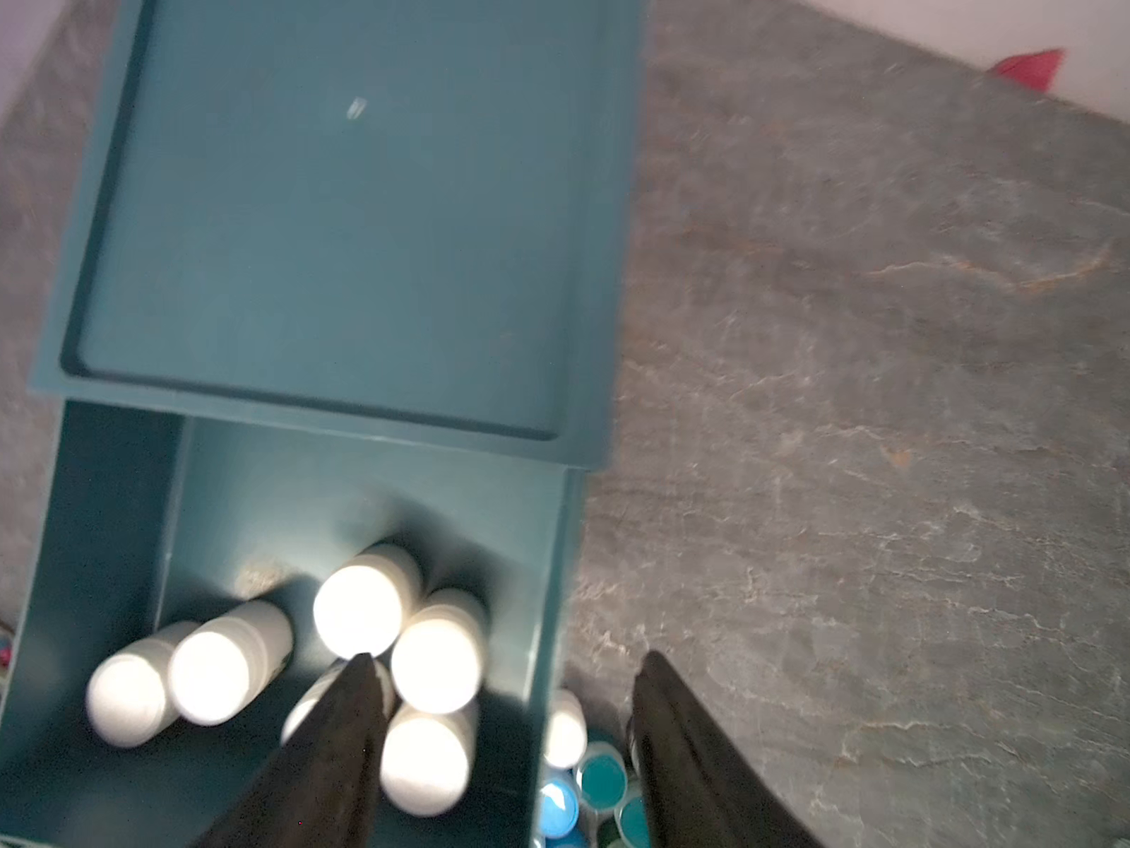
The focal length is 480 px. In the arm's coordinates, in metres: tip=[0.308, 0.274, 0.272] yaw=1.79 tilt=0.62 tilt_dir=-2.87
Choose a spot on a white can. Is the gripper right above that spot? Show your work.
White can: pixel (366, 602)
Spot straight below the gripper: (513, 582)
Offset right in the image ≈ -0.055 m
Offset up in the image ≈ -0.002 m
Image right, in the arm's axes = (cos(yaw), sin(yaw)) = (cos(1.79), sin(1.79)) = (-0.217, 0.976)
Image up, in the arm's axes = (-sin(yaw), cos(yaw)) = (-0.976, -0.217)
Move = offset right × image right + offset up × image up = -0.055 × (-0.217, 0.976) + (-0.002) × (-0.976, -0.217) = (0.014, -0.053) m
Goal = tip + move = (0.308, 0.274) + (0.014, -0.053) = (0.322, 0.221) m
Length of the move = √(0.014² + (-0.053)²) = 0.055 m
Lined up (within 0.02 m)? 0.055 ≥ 0.02, so no
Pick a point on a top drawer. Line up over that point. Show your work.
Top drawer: pixel (342, 249)
Spot straight below the gripper: (513, 582)
Offset right in the image ≈ -0.053 m
Offset up in the image ≈ 0.107 m
Image right, in the arm's axes = (cos(yaw), sin(yaw)) = (cos(1.79), sin(1.79)) = (-0.217, 0.976)
Image up, in the arm's axes = (-sin(yaw), cos(yaw)) = (-0.976, -0.217)
Move = offset right × image right + offset up × image up = -0.053 × (-0.217, 0.976) + 0.107 × (-0.976, -0.217) = (-0.093, -0.075) m
Goal = tip + move = (0.308, 0.274) + (-0.093, -0.075) = (0.215, 0.199) m
Length of the move = √((-0.093)² + (-0.075)²) = 0.119 m
Lined up already (within 0.02 m)? 0.119 ≥ 0.02, so no
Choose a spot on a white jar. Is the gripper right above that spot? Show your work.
White jar: pixel (229, 658)
Spot straight below the gripper: (513, 582)
Offset right in the image ≈ -0.108 m
Offset up in the image ≈ -0.023 m
Image right, in the arm's axes = (cos(yaw), sin(yaw)) = (cos(1.79), sin(1.79)) = (-0.217, 0.976)
Image up, in the arm's axes = (-sin(yaw), cos(yaw)) = (-0.976, -0.217)
Move = offset right × image right + offset up × image up = -0.108 × (-0.217, 0.976) + (-0.023) × (-0.976, -0.217) = (0.046, -0.100) m
Goal = tip + move = (0.308, 0.274) + (0.046, -0.100) = (0.354, 0.174) m
Length of the move = √(0.046² + (-0.100)²) = 0.110 m
Lined up (within 0.02 m)? 0.110 ≥ 0.02, so no
